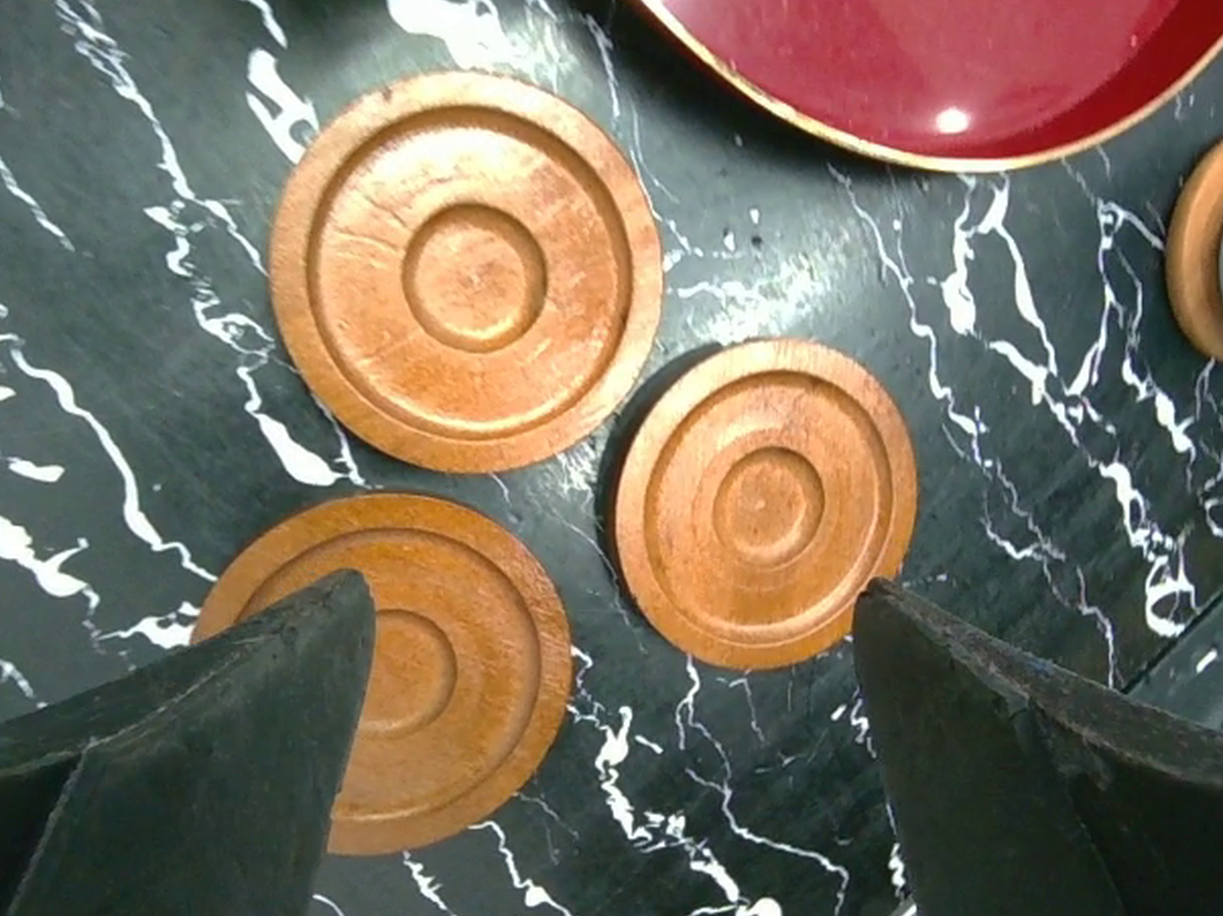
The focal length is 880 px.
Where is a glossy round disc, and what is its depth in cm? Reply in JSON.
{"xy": [762, 518], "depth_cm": 29.4}
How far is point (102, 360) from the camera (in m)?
0.227
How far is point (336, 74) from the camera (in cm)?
23.2
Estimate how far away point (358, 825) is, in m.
0.258
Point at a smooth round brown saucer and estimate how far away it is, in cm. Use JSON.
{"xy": [476, 659], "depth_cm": 26.4}
